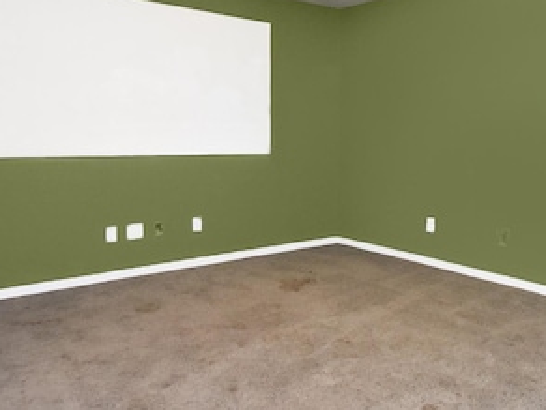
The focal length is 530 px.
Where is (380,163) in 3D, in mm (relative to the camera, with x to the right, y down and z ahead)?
(1091, -418, 5164)

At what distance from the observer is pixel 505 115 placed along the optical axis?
3924 millimetres

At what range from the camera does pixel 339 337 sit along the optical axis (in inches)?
122

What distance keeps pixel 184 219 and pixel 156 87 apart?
116 cm

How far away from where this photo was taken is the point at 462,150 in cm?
431

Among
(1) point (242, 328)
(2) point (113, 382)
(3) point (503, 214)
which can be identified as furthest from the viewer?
(3) point (503, 214)

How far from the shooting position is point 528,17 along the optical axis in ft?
12.0

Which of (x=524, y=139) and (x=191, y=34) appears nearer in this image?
(x=524, y=139)

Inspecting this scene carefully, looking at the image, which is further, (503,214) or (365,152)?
(365,152)

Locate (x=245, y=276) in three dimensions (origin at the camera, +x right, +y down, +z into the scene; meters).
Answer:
(-0.18, 0.56, 4.50)

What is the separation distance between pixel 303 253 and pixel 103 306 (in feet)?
6.53

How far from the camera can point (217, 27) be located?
476 centimetres

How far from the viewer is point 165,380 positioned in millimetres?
2684

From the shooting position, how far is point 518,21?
374 centimetres

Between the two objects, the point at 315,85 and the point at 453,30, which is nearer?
the point at 453,30

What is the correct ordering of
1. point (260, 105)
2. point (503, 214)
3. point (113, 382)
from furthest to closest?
point (260, 105) > point (503, 214) > point (113, 382)

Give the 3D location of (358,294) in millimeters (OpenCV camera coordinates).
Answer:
(647, 646, 3913)

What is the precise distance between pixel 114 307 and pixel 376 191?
264 centimetres

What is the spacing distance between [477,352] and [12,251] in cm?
323

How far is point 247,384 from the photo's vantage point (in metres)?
2.59

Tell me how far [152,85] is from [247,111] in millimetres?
916

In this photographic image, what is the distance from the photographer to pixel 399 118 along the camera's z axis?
16.1 ft

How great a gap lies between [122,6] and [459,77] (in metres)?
2.81
